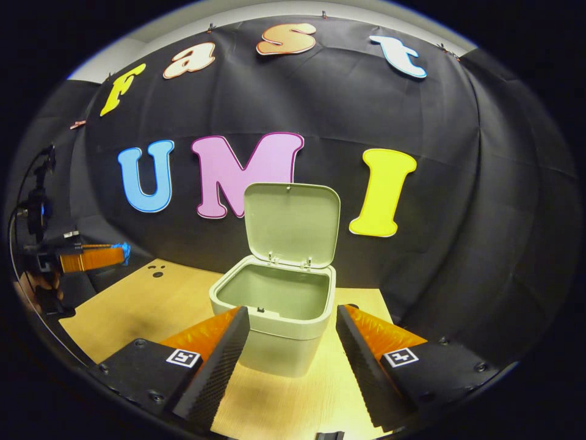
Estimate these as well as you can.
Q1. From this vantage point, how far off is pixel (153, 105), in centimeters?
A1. About 47.6 cm

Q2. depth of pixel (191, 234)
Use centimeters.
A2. About 69.2 cm

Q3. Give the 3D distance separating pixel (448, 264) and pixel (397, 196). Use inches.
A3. About 14.3 in

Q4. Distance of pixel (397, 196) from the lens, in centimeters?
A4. About 51.4 cm

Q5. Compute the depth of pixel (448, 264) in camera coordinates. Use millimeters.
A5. About 534 mm

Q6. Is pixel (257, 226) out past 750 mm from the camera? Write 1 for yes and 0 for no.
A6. 0

